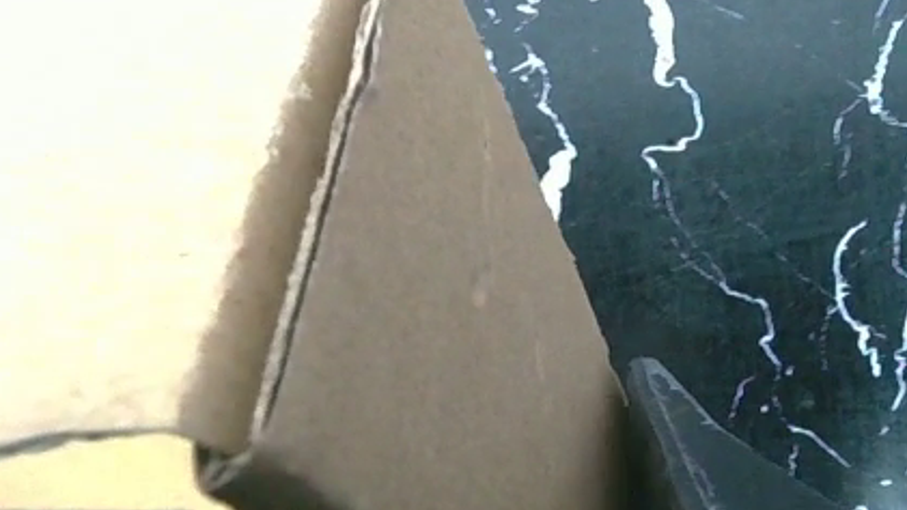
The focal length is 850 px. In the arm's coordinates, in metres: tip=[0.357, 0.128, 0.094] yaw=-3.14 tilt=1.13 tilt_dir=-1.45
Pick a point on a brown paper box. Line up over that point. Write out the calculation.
Brown paper box: pixel (210, 196)
Where the gripper would land: (560, 379)
Offset right in the image ≈ 0.001 m
Offset up in the image ≈ 0.001 m
Image right, in the arm's axes = (cos(yaw), sin(yaw)) = (cos(-3.14), sin(-3.14)) = (-1.000, -0.002)
Image up, in the arm's axes = (-sin(yaw), cos(yaw)) = (0.002, -1.000)
Move = offset right × image right + offset up × image up = 0.001 × (-1.000, -0.002) + 0.001 × (0.002, -1.000) = (-0.001, -0.001) m
Goal = tip + move = (0.357, 0.128) + (-0.001, -0.001) = (0.356, 0.127) m
Length of the move = √((-0.001)² + (-0.001)²) = 0.001 m
Lined up already (within 0.02 m)? 0.001 < 0.02, so yes
